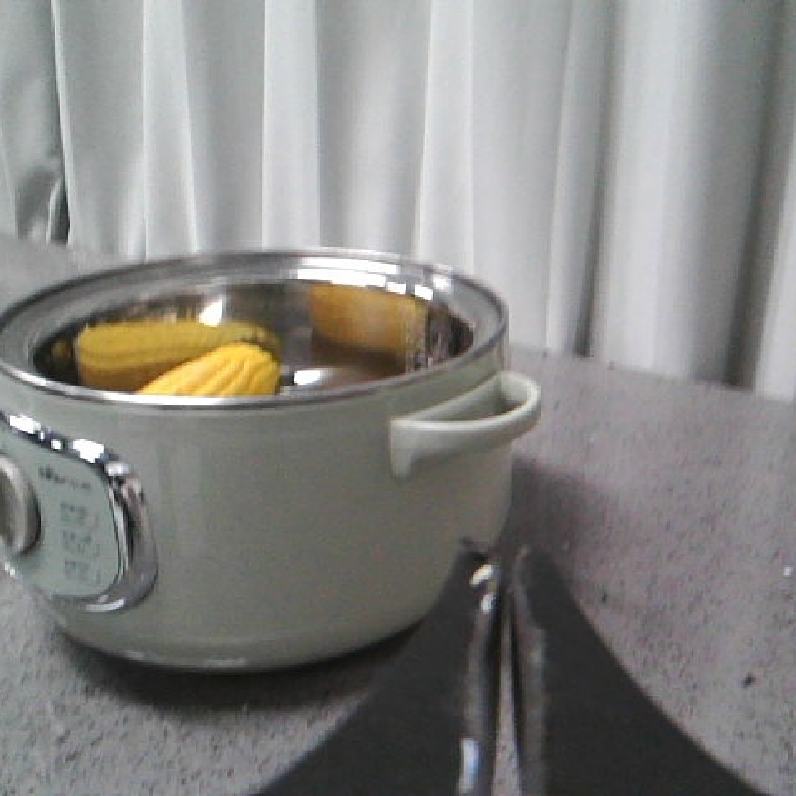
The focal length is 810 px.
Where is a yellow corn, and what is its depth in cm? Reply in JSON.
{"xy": [385, 322], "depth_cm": 49.6}
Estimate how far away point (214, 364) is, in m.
0.448
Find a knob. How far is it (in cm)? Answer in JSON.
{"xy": [5, 514], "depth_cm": 32.2}
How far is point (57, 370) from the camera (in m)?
0.385
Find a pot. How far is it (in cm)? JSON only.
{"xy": [237, 531], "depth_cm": 30.9}
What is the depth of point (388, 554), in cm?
33.6
